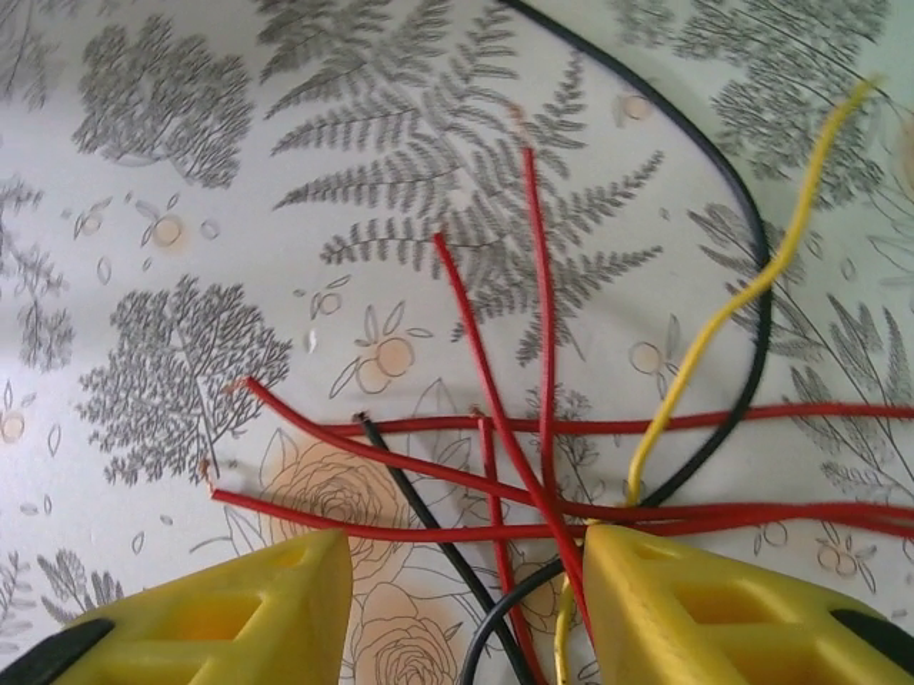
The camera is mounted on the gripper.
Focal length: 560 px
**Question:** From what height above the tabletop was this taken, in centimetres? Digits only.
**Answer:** 14.8

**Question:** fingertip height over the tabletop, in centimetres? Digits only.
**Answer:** 5.0

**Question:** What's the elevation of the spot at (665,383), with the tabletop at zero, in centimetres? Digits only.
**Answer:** 0.0

